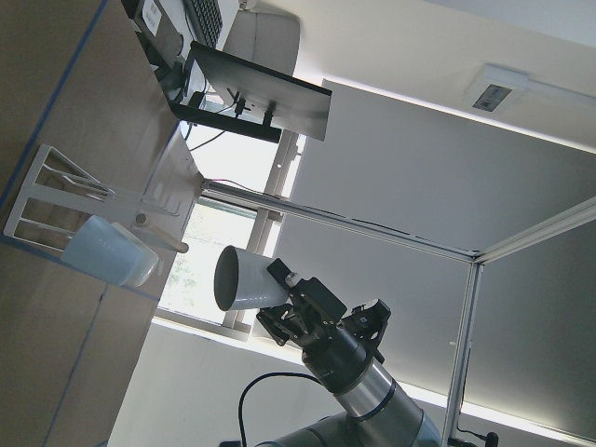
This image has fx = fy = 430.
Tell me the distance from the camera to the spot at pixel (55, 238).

2.2ft or so.

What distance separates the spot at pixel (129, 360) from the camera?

I'd say 3.9ft.

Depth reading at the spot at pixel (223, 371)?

Looks like 7.7ft.

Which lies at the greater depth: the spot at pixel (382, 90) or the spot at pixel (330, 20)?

That's the spot at pixel (382, 90).

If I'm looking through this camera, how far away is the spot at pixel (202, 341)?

About 7.8ft from the camera.

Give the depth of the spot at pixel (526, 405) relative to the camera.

About 8.0ft from the camera.

